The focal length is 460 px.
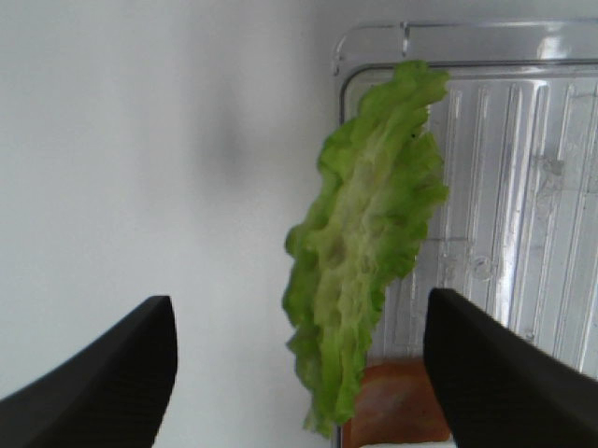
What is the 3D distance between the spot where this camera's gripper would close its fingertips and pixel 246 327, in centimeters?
9.7

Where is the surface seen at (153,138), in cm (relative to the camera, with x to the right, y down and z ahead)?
(-5.8, -2.6, 18.8)

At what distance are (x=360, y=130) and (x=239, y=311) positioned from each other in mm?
127

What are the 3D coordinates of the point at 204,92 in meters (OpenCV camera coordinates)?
(-0.037, -0.044, 0.183)

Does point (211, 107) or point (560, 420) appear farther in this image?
point (211, 107)

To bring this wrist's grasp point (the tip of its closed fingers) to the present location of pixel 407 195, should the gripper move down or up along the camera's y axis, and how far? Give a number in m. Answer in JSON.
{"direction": "up", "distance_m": 0.035}

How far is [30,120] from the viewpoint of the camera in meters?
0.19

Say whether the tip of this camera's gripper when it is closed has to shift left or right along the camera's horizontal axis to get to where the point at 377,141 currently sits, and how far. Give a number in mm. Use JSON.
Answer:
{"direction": "right", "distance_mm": 23}

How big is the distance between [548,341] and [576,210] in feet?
0.20

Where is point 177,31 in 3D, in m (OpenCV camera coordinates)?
(-0.046, -0.066, 0.177)

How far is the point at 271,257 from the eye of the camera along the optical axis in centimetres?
20.2

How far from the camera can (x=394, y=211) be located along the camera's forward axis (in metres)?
0.19

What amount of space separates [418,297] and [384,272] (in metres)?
0.03

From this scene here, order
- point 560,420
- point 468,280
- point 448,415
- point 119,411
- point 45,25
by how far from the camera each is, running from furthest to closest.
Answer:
point 468,280
point 45,25
point 448,415
point 119,411
point 560,420

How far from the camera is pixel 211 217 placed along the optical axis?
197mm

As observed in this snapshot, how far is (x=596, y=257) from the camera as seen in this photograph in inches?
7.93

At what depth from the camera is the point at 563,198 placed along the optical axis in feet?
0.64

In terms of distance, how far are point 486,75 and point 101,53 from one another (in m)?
0.15

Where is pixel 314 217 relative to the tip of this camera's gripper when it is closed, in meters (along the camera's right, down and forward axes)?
(0.004, -0.028, -0.015)

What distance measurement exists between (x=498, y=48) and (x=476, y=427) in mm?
142

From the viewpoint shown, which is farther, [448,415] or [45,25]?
[45,25]

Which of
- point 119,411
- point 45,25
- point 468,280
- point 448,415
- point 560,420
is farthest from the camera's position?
point 468,280

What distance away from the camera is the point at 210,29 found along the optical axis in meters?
0.18

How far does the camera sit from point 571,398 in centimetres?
7.1

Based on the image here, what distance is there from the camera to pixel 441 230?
19.9 centimetres

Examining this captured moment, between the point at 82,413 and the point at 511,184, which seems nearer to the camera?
the point at 82,413

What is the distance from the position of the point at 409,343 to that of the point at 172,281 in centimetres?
11.2
